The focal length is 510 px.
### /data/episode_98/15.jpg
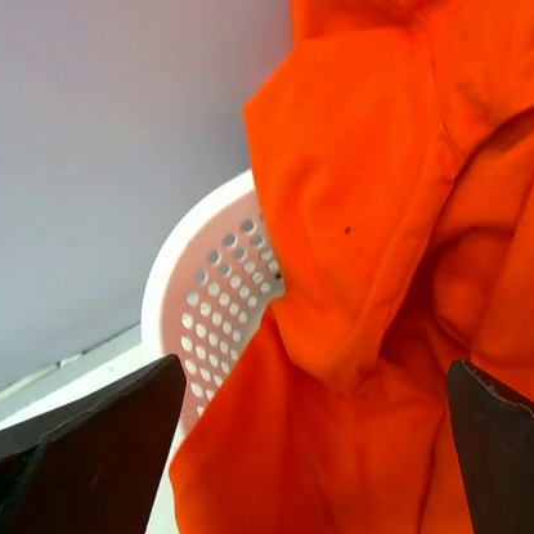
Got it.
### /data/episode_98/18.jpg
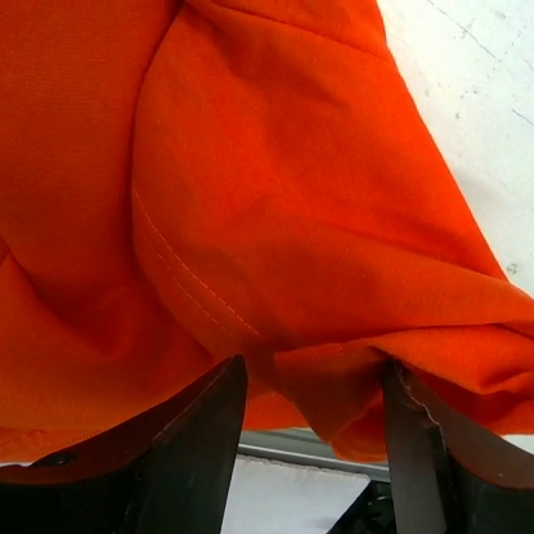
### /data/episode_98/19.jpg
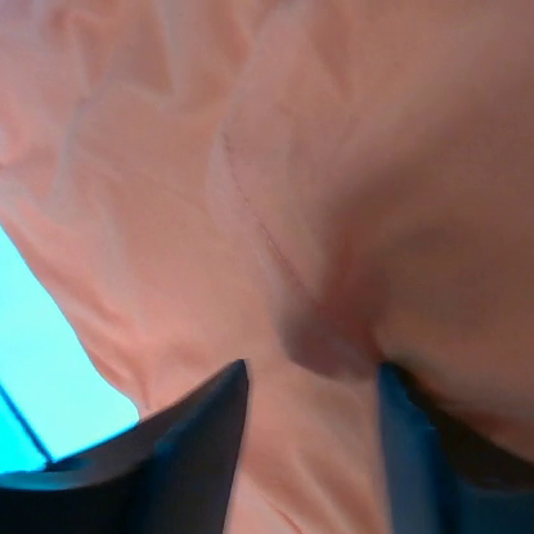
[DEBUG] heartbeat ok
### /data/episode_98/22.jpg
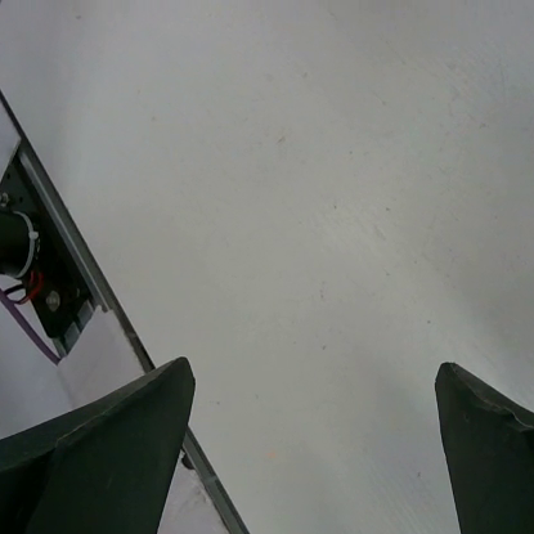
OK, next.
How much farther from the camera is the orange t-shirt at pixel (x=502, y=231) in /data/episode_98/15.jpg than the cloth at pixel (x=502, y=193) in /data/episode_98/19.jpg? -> 7.0 cm.
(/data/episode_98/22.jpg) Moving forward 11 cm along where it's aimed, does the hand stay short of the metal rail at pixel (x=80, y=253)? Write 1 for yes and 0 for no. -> 1
